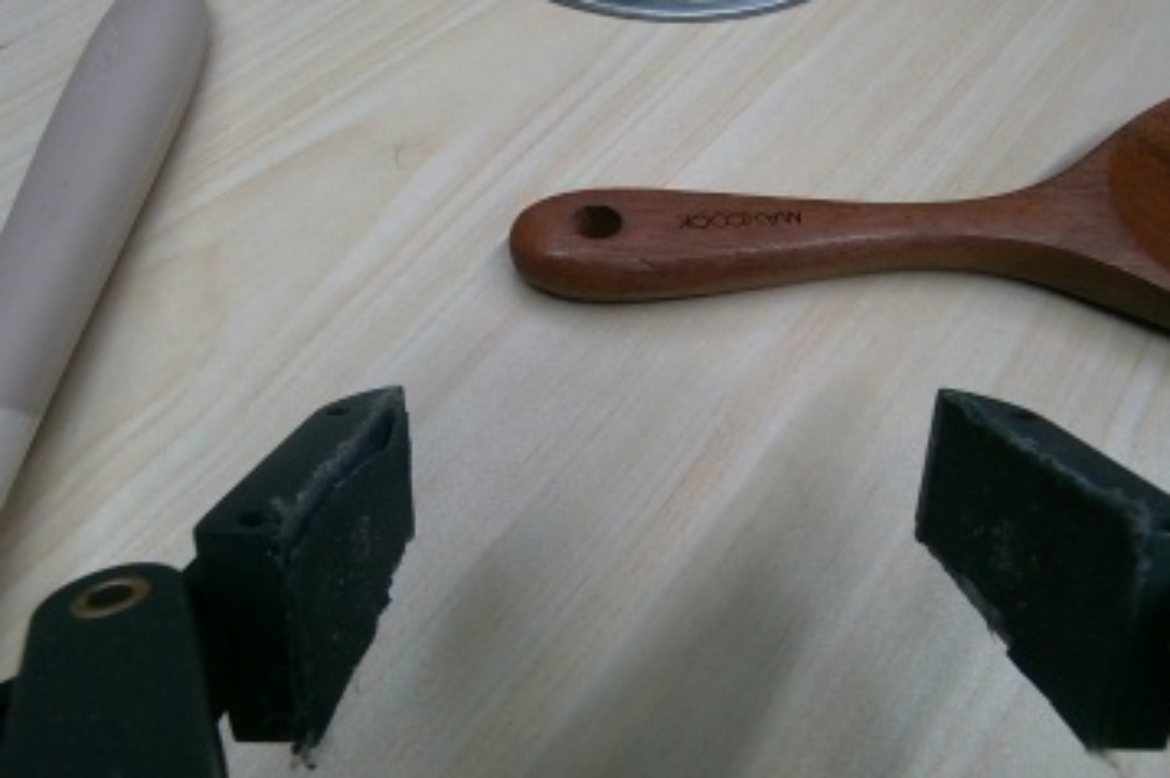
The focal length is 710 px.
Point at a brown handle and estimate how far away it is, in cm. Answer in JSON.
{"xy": [612, 246], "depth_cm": 14.1}
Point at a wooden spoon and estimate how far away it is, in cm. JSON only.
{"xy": [1155, 230], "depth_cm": 15.0}
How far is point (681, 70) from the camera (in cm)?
18.4
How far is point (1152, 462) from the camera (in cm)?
13.8
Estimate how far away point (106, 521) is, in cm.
12.5
